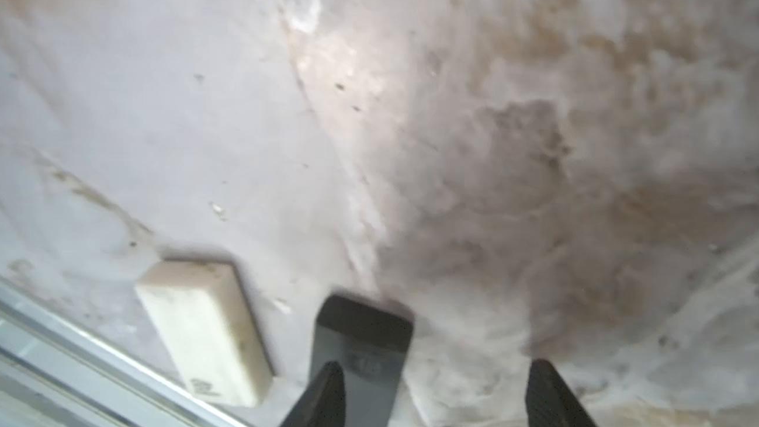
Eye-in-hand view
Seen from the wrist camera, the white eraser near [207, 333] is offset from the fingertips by 63 mm left.
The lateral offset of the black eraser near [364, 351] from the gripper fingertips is 19 mm left.
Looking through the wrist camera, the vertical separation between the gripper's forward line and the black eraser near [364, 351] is 2 mm up.
